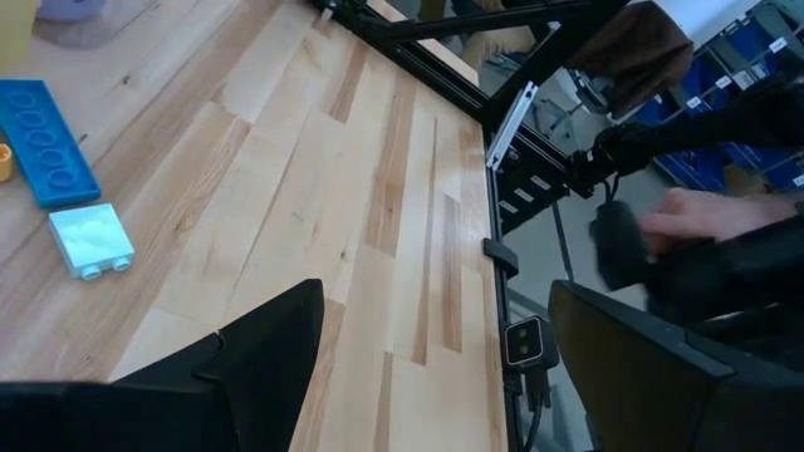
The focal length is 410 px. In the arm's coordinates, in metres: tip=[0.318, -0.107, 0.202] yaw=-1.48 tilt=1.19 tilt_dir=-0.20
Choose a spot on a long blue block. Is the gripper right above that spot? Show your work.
Long blue block: at (54, 167)
Spot straight below the gripper: below the image
Gap right in the image: about -0.155 m
Gap up in the image: about 0.149 m
Image right, in the arm's axes = (cos(yaw), sin(yaw)) = (cos(-1.48), sin(-1.48)) = (0.091, -0.996)
Image up, in the arm's axes = (-sin(yaw), cos(yaw)) = (0.996, 0.091)
Move = gap right * image right + gap up * image up = -0.155 * (0.091, -0.996) + 0.149 * (0.996, 0.091) = (0.134, 0.168) m
Goal = tip + move = (0.318, -0.107) + (0.134, 0.168) = (0.452, 0.061) m
Distance to move = sqrt(0.134^2 + 0.168^2) = 0.215 m
Lined up (within 0.02 m)? 0.215 >= 0.02, so no
